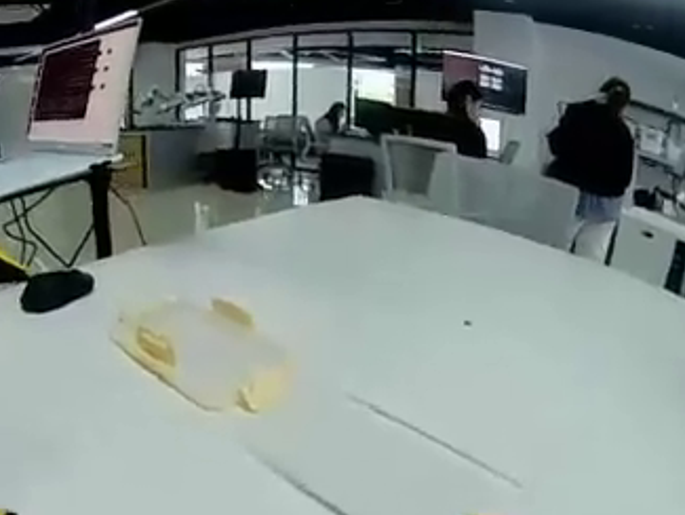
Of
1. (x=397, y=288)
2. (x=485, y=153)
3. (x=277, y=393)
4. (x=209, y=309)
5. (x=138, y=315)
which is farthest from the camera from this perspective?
(x=485, y=153)

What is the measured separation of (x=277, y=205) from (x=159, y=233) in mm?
1402

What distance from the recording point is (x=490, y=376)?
42.4cm

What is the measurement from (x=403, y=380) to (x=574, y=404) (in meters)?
0.185

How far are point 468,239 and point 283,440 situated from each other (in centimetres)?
72.3

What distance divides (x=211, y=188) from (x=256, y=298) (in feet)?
15.167

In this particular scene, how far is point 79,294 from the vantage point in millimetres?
473

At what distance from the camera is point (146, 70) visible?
5.167 m

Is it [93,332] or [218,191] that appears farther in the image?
[218,191]

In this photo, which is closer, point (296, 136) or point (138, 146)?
point (138, 146)

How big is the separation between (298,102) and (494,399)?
548.8 centimetres

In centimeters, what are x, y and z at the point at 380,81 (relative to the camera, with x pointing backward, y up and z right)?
(-534.5, 221.8, 57.2)

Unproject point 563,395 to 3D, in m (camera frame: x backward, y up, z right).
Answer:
(-0.402, -0.129, 0.235)

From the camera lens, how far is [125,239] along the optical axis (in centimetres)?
303.5

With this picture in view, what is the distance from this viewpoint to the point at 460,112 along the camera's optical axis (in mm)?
2390

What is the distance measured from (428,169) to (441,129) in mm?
406

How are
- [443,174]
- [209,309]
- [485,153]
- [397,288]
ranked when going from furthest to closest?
1. [485,153]
2. [443,174]
3. [397,288]
4. [209,309]

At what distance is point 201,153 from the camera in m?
4.924

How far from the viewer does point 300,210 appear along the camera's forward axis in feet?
3.275

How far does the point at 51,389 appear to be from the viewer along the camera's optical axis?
0.307 meters

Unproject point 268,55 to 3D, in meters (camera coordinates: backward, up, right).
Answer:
(-5.424, 2.686, -0.834)

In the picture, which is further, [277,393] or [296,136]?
[296,136]

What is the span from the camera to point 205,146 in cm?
494.4
